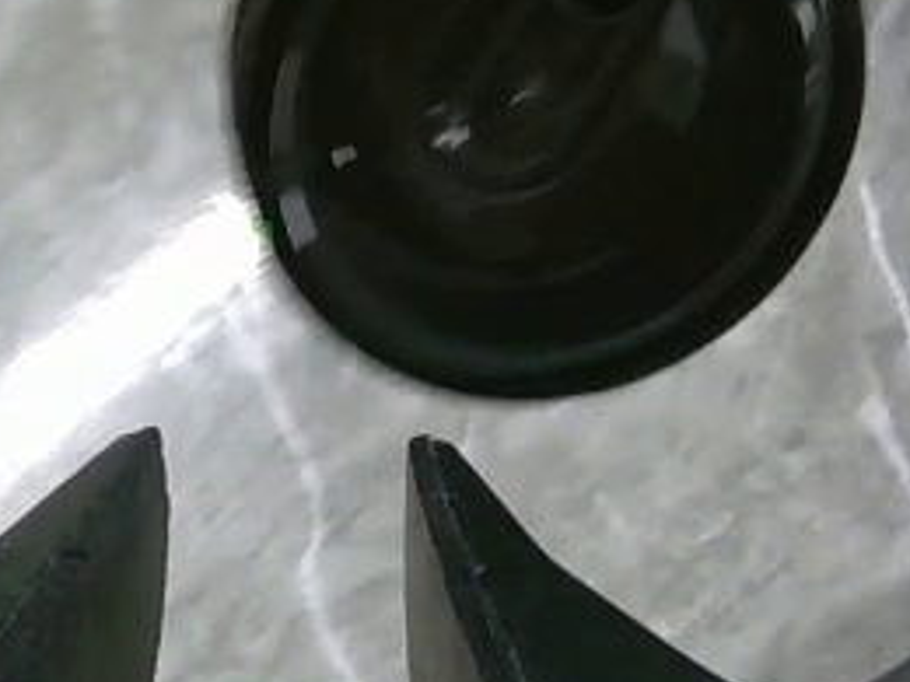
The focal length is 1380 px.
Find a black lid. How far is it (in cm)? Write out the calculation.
Location: (547, 47)
Endpoints: (236, 87), (859, 87)
Size in pixels = 859 - 236 = 623 px
True size: about 8.8 cm
Depth = focal length * true size / size in pixels = 1380 * 8.8 / 623 = 19.5 cm
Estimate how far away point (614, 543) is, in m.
0.303
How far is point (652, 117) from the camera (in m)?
0.208
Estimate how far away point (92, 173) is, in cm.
25.9
